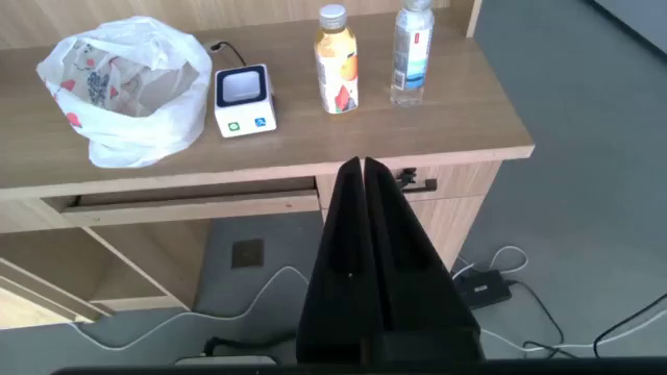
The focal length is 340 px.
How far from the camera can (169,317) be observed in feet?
3.67

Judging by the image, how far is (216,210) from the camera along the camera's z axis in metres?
0.67

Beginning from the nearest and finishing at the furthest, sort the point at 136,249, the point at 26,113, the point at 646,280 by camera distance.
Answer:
the point at 26,113 < the point at 136,249 < the point at 646,280

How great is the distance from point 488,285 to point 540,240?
30.0 cm

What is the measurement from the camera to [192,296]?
1.13 meters

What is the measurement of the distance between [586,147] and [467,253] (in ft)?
2.60

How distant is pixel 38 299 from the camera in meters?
1.04

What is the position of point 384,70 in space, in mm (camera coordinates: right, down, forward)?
(105, -239, 699)

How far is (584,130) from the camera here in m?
1.55

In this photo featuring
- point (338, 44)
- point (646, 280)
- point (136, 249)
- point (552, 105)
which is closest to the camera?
point (338, 44)

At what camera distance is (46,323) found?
1.15m

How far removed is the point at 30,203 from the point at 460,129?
32.32 inches

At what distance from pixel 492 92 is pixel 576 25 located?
1922mm

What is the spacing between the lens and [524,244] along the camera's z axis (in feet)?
4.17

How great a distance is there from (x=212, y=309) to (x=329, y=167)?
2.665 feet

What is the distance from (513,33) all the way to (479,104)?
1728mm

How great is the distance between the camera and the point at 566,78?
1.75 meters

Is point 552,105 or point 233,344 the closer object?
point 233,344

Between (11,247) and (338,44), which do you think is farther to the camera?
(11,247)

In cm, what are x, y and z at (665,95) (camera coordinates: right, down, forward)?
(160.3, -43.8, 162.7)

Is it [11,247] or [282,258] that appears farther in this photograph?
[282,258]

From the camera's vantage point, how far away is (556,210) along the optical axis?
4.389 ft

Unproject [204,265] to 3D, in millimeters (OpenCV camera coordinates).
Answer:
(-459, 283, 1210)
